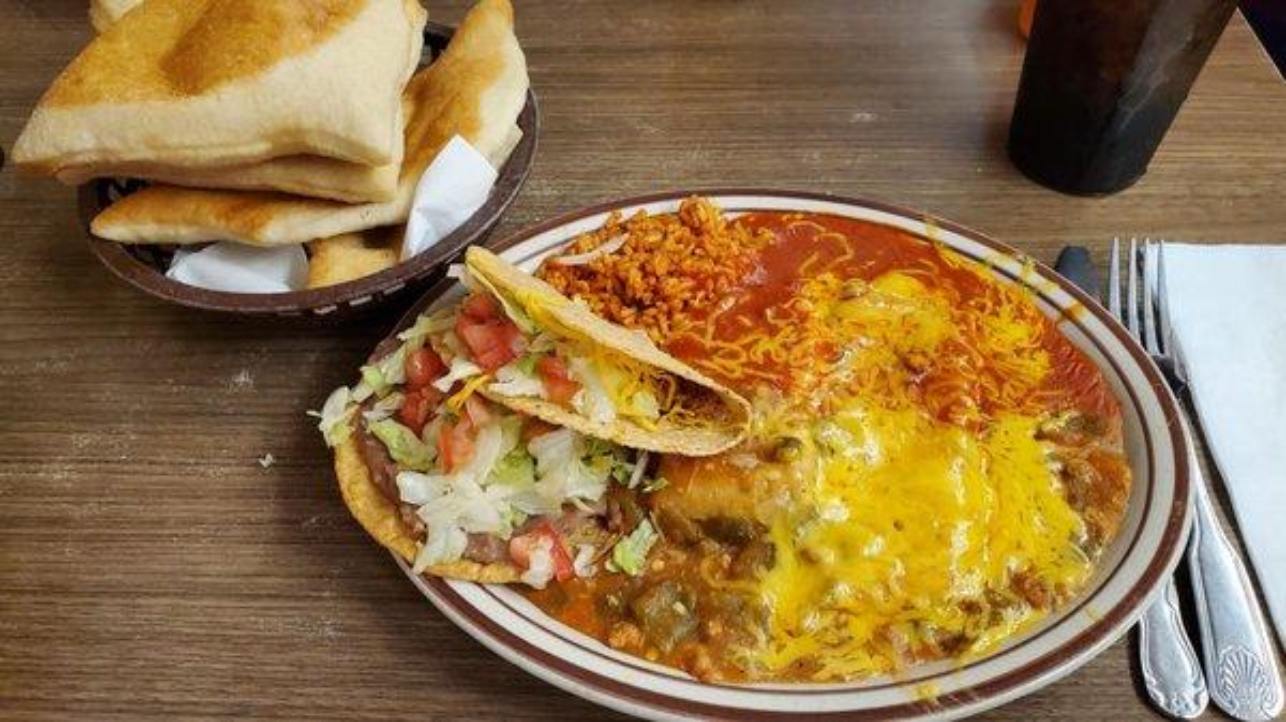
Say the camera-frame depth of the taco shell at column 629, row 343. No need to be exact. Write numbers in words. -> fifty-two centimetres
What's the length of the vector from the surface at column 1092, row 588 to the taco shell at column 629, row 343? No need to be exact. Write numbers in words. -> eighteen centimetres
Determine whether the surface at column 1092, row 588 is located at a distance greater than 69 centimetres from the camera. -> no
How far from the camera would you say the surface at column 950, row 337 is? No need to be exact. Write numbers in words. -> fifty-five centimetres
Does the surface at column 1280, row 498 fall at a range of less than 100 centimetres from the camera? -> yes
